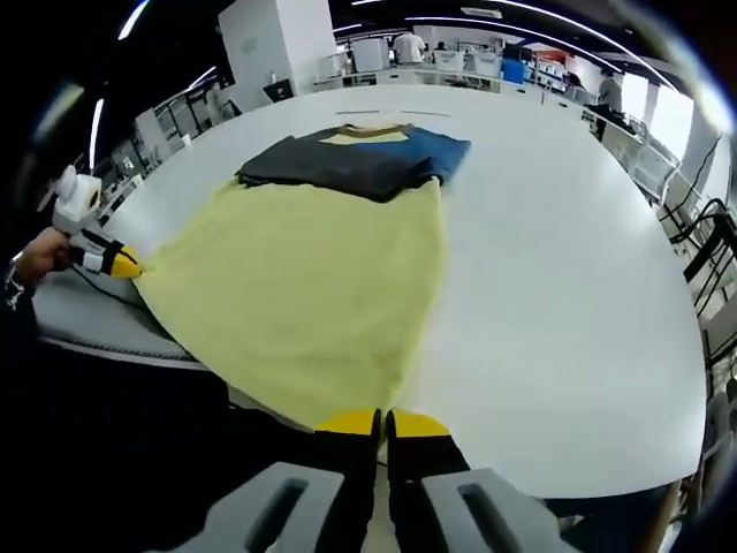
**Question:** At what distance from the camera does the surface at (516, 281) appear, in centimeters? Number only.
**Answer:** 15.1

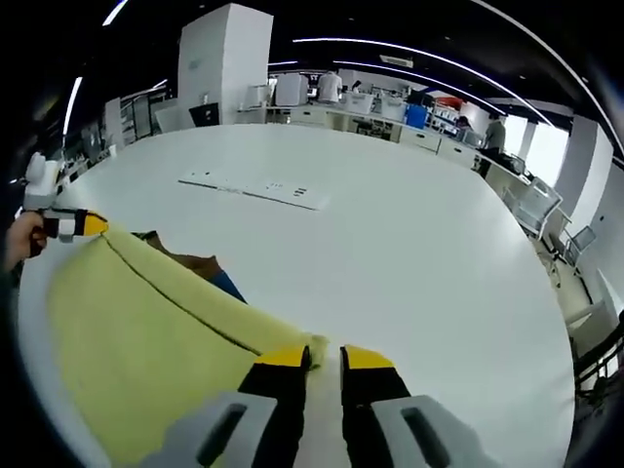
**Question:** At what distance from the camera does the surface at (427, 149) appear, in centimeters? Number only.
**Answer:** 162.8

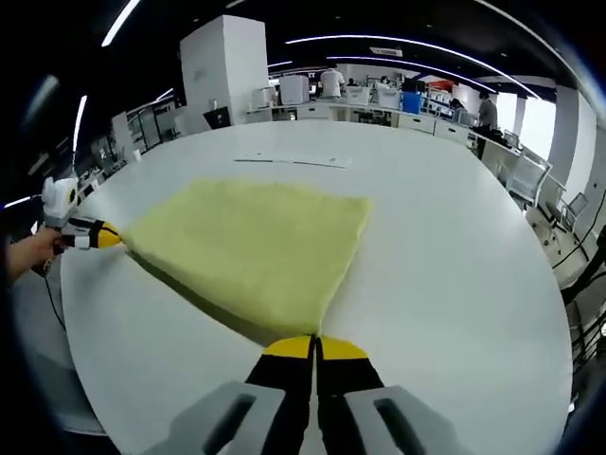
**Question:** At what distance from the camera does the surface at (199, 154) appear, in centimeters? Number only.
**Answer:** 59.3

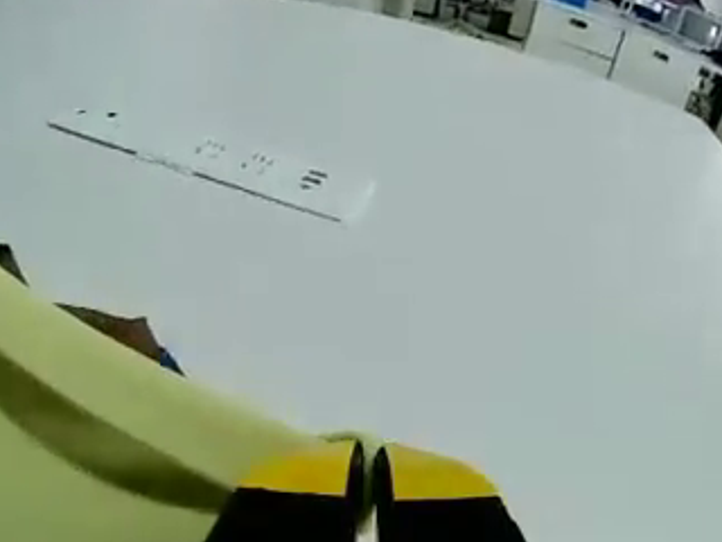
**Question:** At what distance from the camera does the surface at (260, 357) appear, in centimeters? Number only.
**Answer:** 21.0

